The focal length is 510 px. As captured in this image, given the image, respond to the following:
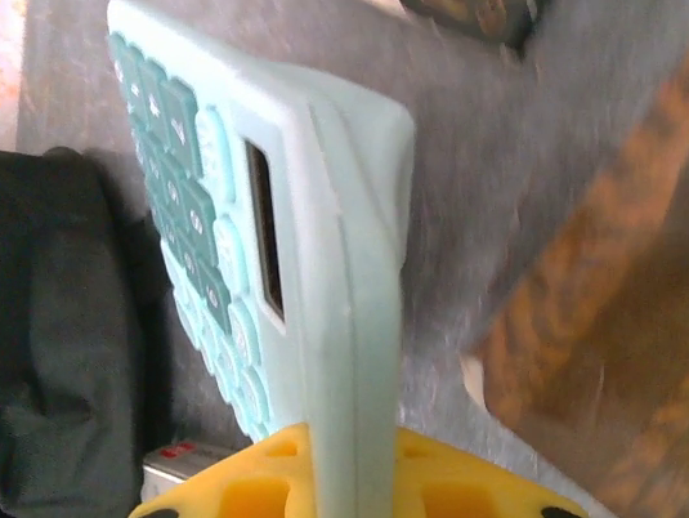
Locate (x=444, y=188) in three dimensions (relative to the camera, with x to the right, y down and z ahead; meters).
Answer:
(0.034, -0.023, 0.168)

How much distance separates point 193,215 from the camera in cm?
12.0

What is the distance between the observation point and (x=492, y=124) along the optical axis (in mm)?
154

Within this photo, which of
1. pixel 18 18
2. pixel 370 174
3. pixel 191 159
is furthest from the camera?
pixel 18 18

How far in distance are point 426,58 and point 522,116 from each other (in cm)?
4.0

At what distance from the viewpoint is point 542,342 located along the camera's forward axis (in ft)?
0.393

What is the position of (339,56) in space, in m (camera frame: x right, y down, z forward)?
(-0.002, -0.077, 0.191)

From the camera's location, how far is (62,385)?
0.815ft

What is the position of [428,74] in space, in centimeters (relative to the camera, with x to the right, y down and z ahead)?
(2.8, -6.2, 16.7)

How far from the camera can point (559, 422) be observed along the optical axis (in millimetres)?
114

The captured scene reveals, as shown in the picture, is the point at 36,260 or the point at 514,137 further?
the point at 36,260

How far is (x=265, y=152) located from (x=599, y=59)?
10.7 centimetres

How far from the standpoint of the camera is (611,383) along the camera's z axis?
112mm

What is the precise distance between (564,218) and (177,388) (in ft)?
0.811

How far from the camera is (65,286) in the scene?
10.04 inches

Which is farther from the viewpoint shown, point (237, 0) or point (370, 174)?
point (237, 0)

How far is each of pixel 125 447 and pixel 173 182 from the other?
0.185m

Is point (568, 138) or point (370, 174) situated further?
point (568, 138)

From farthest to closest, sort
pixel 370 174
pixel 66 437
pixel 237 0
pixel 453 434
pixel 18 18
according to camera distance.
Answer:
1. pixel 18 18
2. pixel 66 437
3. pixel 237 0
4. pixel 453 434
5. pixel 370 174

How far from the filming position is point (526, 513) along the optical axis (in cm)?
6.3

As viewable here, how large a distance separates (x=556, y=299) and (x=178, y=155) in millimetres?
95

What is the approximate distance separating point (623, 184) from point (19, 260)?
259 millimetres

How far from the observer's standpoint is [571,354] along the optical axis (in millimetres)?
117
